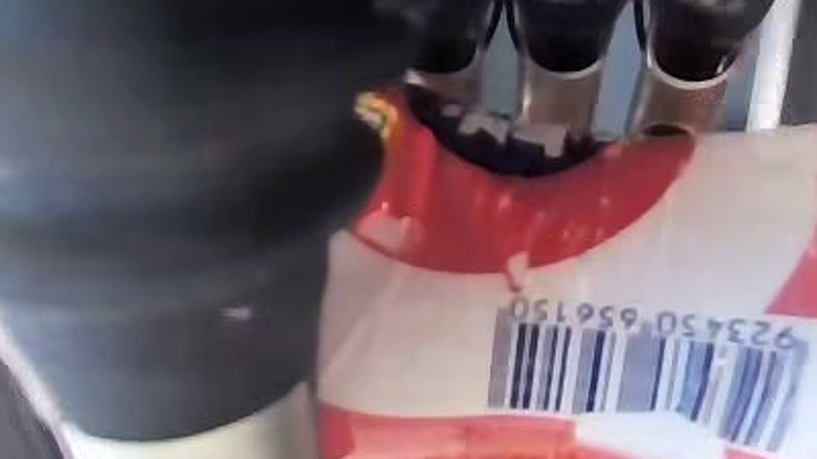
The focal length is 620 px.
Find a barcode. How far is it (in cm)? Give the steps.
Pixel: (736, 390)
Edges: (490, 367), (795, 397)
Span in pixels = sqrt((795 - 490)^2 + (397 - 367)^2) = 306 px
True span: about 4.0 cm
Depth = focal length * true span / span in pixels = 620 * 4.0 / 306 = 8.1 cm
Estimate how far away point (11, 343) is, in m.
0.065
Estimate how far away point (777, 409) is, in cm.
8.1
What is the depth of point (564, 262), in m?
0.087
